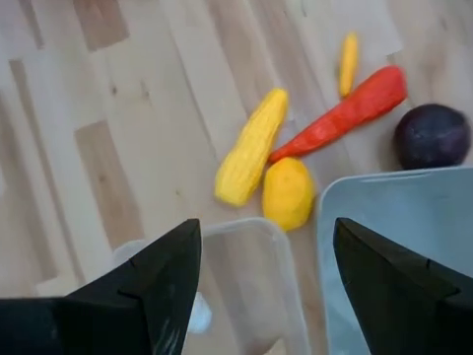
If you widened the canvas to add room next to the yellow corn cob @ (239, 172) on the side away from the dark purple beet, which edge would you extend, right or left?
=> left
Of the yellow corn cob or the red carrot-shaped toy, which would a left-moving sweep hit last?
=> the yellow corn cob
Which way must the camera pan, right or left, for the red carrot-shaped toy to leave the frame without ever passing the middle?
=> left
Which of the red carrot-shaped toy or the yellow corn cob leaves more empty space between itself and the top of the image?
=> the yellow corn cob
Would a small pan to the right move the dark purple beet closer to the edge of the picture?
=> no
